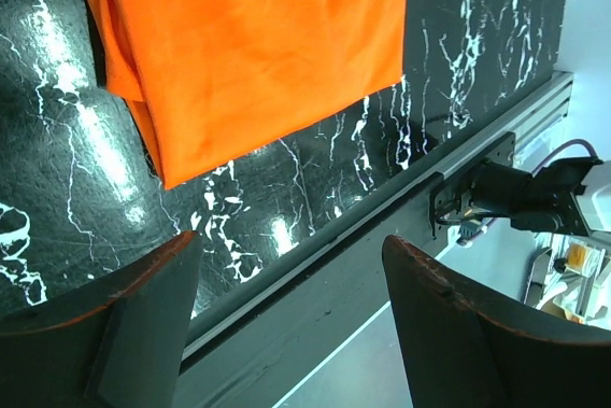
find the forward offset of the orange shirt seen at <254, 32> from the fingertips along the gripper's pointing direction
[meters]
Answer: Approximately 0.157 m
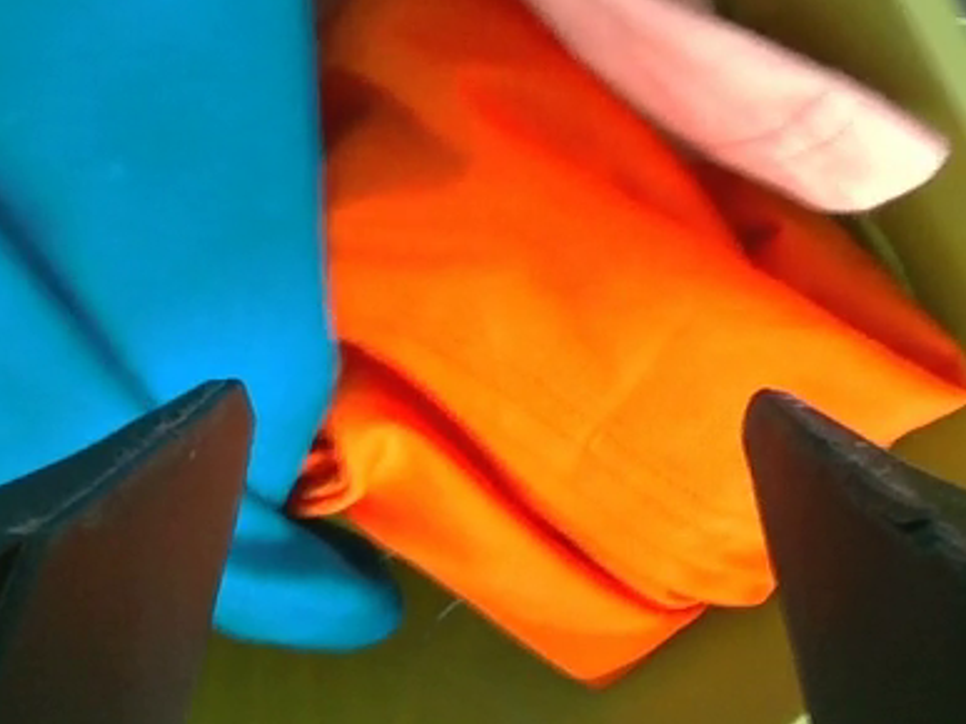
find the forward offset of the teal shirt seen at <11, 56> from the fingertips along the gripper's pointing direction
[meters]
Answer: Approximately 0.050 m
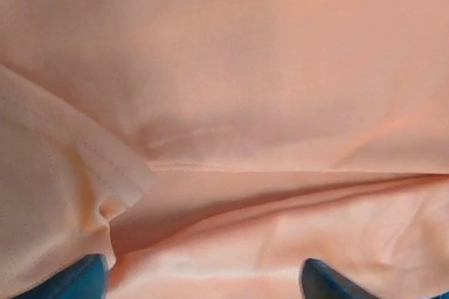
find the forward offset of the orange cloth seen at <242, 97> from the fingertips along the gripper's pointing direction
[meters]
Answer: Approximately 0.073 m
